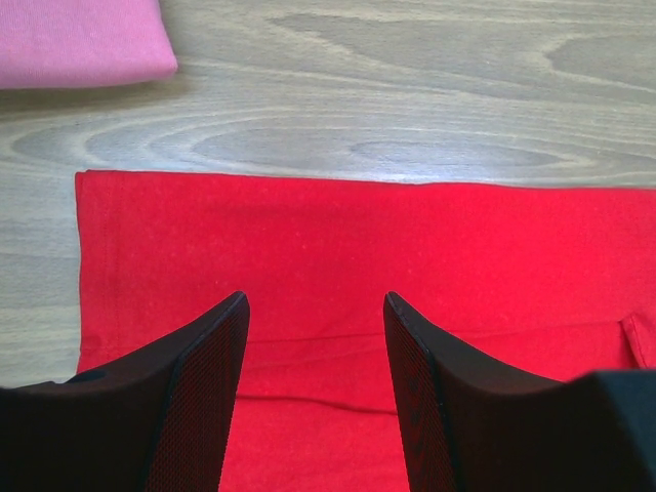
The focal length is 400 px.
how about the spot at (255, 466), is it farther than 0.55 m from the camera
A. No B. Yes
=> A.
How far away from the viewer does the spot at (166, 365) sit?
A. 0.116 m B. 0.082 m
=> B.
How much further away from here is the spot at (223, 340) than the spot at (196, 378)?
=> 0.023 m.
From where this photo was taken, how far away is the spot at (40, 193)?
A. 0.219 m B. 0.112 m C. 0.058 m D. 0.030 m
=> A.
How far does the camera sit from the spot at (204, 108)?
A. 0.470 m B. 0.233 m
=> B.
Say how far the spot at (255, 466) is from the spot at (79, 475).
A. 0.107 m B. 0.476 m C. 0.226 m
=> C.
